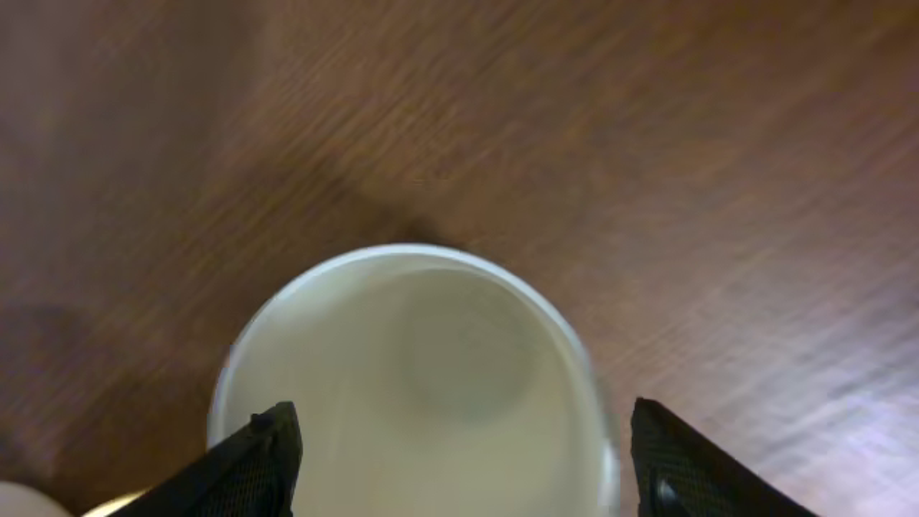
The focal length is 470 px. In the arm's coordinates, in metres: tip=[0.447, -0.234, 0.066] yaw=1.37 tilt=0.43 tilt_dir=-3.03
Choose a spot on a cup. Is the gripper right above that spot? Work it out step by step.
Cup: pixel (422, 356)
Spot straight below the gripper: (485, 350)
Error right in the picture ≈ -0.023 m
Error up in the picture ≈ -0.003 m
Picture right, in the arm's axes = (cos(yaw), sin(yaw)) = (cos(1.37), sin(1.37)) = (0.199, 0.980)
Picture up, in the arm's axes = (-sin(yaw), cos(yaw)) = (-0.980, 0.199)
Move = error right · picture right + error up · picture up = -0.023 · (0.199, 0.980) + (-0.003) · (-0.980, 0.199) = (-0.002, -0.023) m
Target = tip + move = (0.447, -0.234) + (-0.002, -0.023) = (0.445, -0.257) m
Length of the move = √((-0.002)² + (-0.023)²) = 0.023 m
Lined up (within 0.02 m)? 0.023 ≥ 0.02, so no
